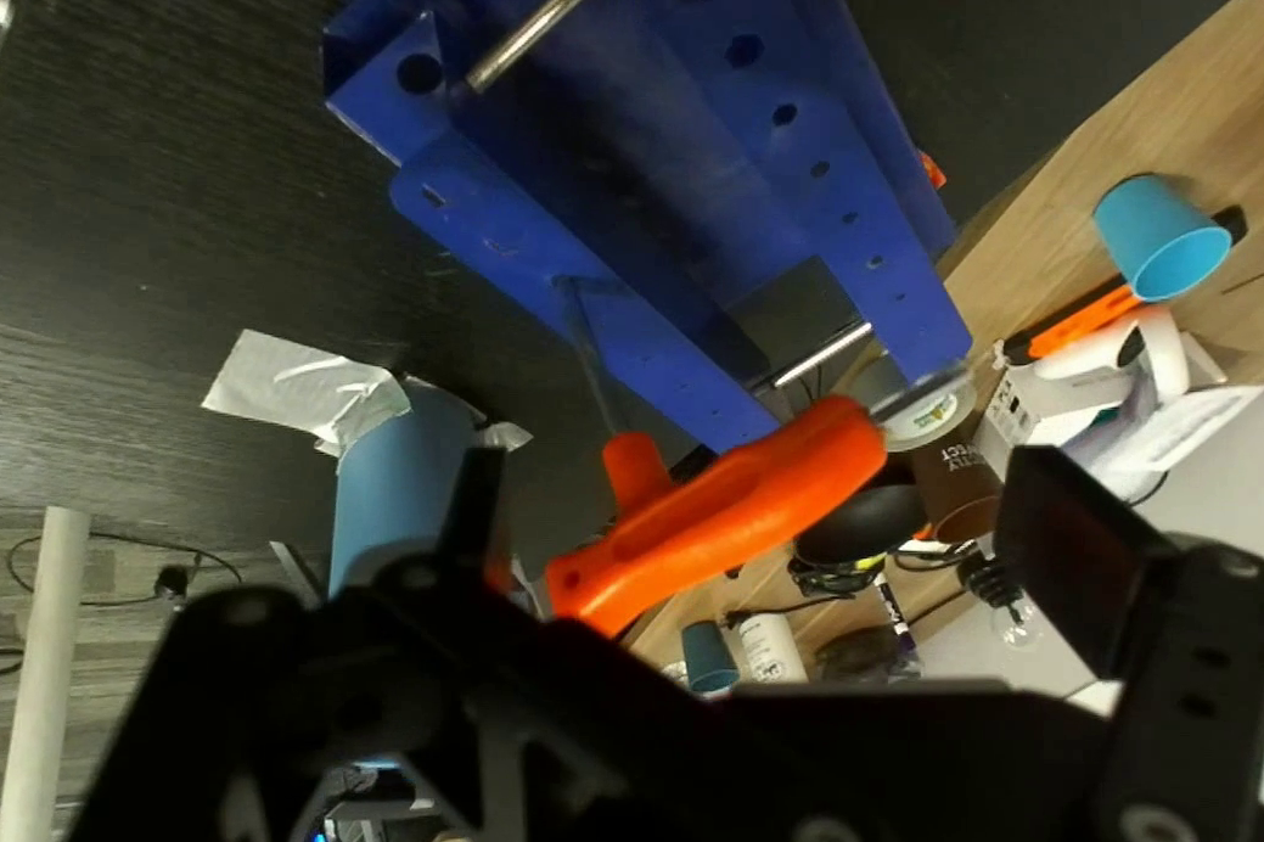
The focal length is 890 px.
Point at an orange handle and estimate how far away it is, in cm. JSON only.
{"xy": [689, 533], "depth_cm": 17.7}
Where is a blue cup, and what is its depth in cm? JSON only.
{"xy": [1164, 241], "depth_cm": 70.2}
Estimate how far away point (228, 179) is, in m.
0.277
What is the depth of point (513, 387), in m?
0.392
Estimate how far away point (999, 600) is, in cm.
128.3
